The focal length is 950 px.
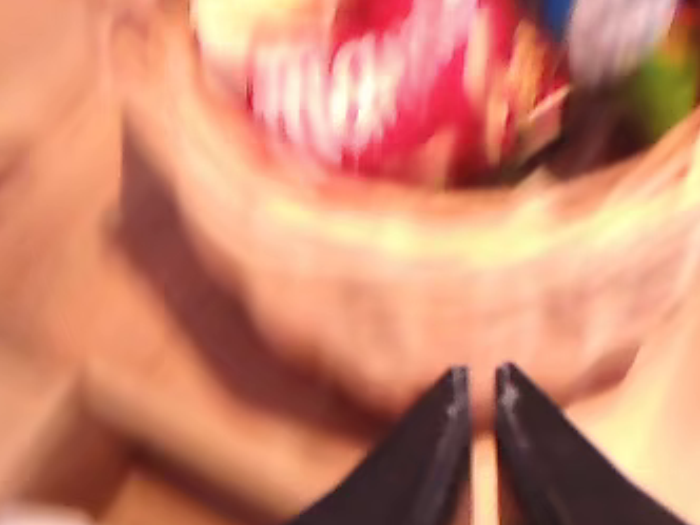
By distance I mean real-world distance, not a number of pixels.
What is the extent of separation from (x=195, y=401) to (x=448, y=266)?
0.466 feet

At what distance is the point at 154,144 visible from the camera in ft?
0.751

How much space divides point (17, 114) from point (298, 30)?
0.605 feet

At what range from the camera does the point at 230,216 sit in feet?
0.713

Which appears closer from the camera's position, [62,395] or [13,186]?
[62,395]

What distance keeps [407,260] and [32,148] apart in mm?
211

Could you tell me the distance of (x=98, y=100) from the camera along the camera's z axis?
1.224 feet

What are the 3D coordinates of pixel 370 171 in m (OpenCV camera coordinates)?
(0.005, -0.022, 0.229)

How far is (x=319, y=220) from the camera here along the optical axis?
0.211m

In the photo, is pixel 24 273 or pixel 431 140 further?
pixel 24 273

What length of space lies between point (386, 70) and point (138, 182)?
157 millimetres

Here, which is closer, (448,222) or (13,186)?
(448,222)

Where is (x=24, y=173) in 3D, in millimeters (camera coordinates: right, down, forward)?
(-118, -33, 362)

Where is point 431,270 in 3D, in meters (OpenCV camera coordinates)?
(0.017, 0.002, 0.203)

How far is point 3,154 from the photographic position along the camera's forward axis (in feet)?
1.201

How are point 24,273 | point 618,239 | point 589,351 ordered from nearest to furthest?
1. point 618,239
2. point 589,351
3. point 24,273

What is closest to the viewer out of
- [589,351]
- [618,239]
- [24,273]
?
[618,239]

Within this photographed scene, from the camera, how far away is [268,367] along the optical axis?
32.1 cm

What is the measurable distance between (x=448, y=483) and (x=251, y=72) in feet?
0.483

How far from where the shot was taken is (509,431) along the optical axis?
4.35 inches

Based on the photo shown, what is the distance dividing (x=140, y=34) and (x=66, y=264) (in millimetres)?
133

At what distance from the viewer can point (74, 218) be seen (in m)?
0.352

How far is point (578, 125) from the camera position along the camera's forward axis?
0.255 meters
